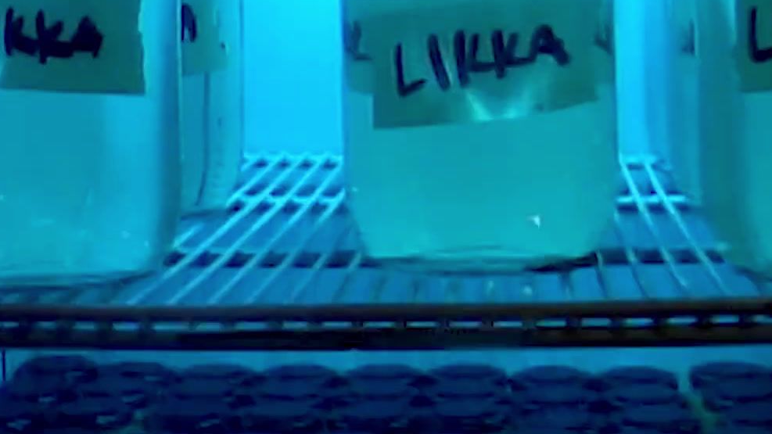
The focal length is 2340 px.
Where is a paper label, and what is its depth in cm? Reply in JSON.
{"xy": [476, 51], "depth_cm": 100.7}
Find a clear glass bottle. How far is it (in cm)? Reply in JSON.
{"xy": [36, 17], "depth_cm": 101.4}
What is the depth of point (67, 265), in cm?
102.4
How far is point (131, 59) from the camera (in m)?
1.030
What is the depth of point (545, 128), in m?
1.027
